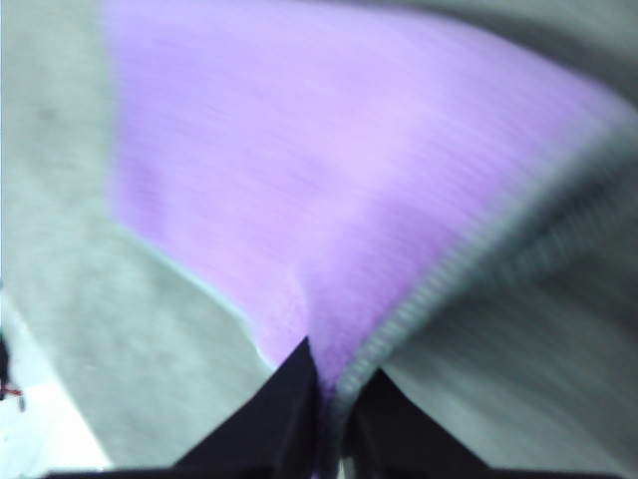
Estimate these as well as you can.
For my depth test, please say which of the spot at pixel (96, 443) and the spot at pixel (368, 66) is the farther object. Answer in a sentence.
For the spot at pixel (96, 443) versus the spot at pixel (368, 66), the deeper object is the spot at pixel (96, 443).
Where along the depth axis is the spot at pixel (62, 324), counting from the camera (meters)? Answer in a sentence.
In this image, the depth of the spot at pixel (62, 324) is roughly 0.337m.
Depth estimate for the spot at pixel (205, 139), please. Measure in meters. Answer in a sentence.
The camera sees the spot at pixel (205, 139) at a depth of 0.198m.
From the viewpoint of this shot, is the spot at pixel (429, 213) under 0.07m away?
No.
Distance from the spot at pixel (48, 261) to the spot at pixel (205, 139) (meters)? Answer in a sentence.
The direct distance between the spot at pixel (205, 139) and the spot at pixel (48, 261) works out to 0.232m.
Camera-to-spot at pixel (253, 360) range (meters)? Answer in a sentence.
Measured from the camera, the spot at pixel (253, 360) is 0.196m away.
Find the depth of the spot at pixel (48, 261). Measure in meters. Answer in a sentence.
Along the camera's viewing axis, the spot at pixel (48, 261) is 0.351m out.
